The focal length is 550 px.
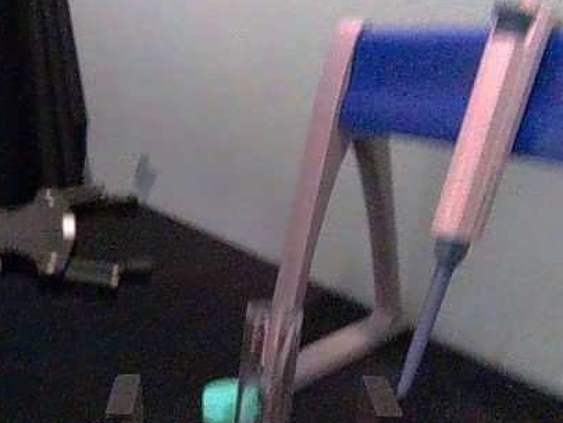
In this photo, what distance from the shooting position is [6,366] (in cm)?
43.6

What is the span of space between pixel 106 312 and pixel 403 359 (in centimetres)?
28.5

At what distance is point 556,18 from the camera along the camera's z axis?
28.9 centimetres

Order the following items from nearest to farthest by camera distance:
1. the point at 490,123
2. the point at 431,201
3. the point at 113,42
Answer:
1. the point at 490,123
2. the point at 431,201
3. the point at 113,42

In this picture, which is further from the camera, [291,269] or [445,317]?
[445,317]

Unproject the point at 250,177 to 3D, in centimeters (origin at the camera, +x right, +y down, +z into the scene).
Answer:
(-3.9, -4.2, 67.6)

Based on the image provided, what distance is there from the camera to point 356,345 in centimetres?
47.7

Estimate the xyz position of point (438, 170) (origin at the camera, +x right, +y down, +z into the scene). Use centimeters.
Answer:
(13.4, -3.5, 48.6)

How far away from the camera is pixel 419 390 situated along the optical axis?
0.44m

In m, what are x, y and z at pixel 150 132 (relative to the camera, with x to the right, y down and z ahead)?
(-0.200, -0.120, 0.824)

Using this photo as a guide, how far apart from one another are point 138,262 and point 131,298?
0.21 metres

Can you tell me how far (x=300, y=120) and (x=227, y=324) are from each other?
0.23 metres

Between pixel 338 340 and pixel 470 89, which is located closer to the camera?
pixel 470 89

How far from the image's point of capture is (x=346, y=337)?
485mm

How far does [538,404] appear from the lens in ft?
1.40

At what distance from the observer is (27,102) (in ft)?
3.10

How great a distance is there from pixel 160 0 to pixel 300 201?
1.523 feet

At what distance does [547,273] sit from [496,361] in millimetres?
92

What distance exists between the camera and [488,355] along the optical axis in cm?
48.3

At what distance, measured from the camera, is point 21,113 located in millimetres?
952

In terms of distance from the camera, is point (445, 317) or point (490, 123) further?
point (445, 317)

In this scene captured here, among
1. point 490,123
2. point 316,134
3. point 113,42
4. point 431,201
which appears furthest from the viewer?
point 113,42
